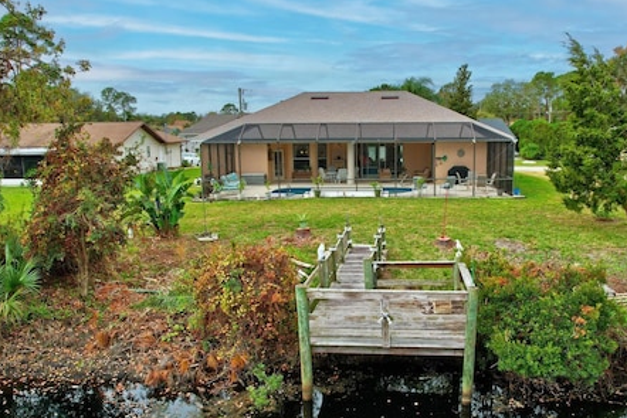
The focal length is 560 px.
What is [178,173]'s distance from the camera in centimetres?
1475

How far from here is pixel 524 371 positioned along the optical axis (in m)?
6.73

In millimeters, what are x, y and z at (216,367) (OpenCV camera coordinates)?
(-1343, 2213, 7912)

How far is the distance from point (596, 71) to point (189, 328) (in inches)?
415

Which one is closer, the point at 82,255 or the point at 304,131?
the point at 82,255

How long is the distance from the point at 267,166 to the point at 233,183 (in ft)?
11.9

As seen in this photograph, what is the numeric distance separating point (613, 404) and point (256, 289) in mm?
4932

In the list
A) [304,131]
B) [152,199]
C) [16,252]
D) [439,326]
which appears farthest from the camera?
[304,131]

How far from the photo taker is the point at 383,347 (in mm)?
6896

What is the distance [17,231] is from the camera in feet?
34.5

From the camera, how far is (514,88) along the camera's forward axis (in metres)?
71.0

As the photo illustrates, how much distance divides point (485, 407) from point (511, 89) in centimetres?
6986

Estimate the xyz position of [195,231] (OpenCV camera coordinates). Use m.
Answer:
(-3.18, 0.63, 15.60)

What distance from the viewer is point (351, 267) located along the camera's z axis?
984 cm

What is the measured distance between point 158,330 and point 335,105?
2147 centimetres

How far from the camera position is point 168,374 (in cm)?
783

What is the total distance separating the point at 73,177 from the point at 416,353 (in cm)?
656

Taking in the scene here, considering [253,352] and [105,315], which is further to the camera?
[105,315]

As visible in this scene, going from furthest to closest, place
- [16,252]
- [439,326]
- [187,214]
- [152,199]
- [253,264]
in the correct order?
[187,214] → [152,199] → [16,252] → [253,264] → [439,326]

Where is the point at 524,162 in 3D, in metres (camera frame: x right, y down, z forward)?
(15.22, -3.40, 39.72)

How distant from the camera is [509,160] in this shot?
22.2 metres

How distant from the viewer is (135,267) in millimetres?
11736

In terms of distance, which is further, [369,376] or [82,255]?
[82,255]
